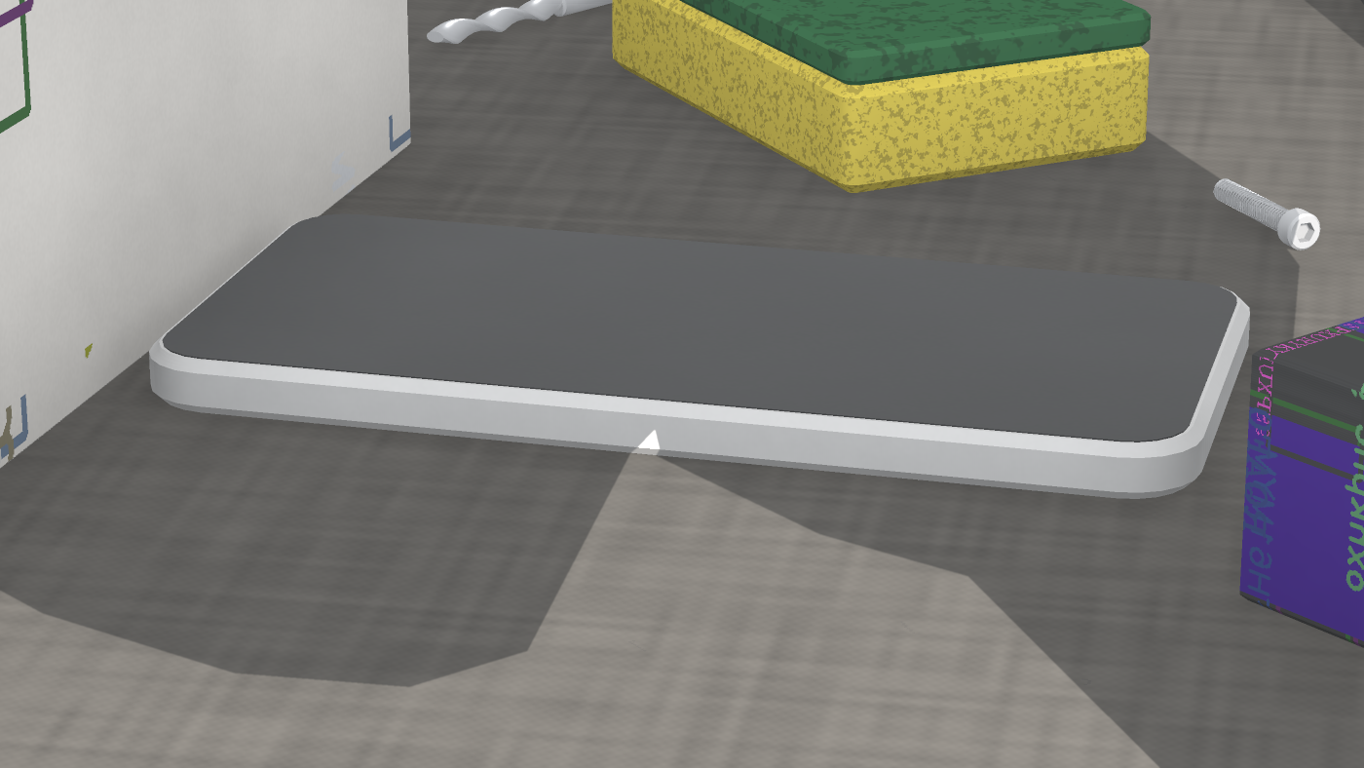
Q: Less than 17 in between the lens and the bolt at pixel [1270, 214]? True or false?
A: false
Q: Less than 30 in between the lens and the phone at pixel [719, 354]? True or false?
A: true
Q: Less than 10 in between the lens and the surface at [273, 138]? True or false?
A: false
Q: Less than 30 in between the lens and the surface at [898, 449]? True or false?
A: true
